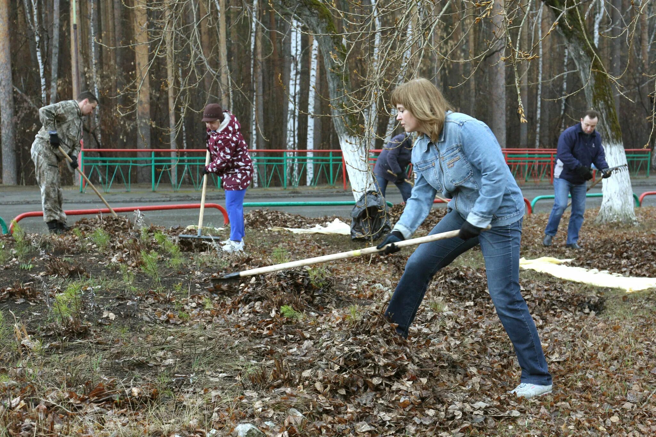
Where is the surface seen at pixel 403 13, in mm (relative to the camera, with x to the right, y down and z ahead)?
(681, -1855, 5922)

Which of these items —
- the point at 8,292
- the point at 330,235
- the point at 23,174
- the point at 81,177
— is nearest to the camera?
the point at 8,292

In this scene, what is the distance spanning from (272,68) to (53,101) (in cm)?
829

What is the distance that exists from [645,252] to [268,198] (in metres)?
11.2

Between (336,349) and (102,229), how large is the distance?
4617 mm

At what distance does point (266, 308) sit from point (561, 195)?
18.2ft

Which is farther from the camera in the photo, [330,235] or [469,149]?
[330,235]

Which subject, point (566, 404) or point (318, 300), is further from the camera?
point (318, 300)

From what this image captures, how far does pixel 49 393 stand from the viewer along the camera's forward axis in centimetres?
351

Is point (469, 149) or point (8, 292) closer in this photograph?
point (469, 149)

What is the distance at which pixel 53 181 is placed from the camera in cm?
845

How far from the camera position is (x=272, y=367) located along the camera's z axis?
157 inches

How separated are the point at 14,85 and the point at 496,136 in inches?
690

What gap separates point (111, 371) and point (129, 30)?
80.1 ft

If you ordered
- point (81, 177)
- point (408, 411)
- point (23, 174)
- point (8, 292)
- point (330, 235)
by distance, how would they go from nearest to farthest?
point (408, 411) → point (8, 292) → point (330, 235) → point (81, 177) → point (23, 174)

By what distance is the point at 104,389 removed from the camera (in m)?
3.58

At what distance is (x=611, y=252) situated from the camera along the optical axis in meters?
8.72

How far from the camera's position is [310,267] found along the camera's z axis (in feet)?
19.6

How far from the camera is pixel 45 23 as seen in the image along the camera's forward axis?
24.6 metres

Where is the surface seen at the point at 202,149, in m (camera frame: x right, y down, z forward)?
(-3.86, -2.12, 20.16)

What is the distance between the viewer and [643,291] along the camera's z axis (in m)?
6.81

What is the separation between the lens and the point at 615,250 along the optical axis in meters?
8.74

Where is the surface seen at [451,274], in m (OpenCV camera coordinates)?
(1.34, 0.60, 7.09)
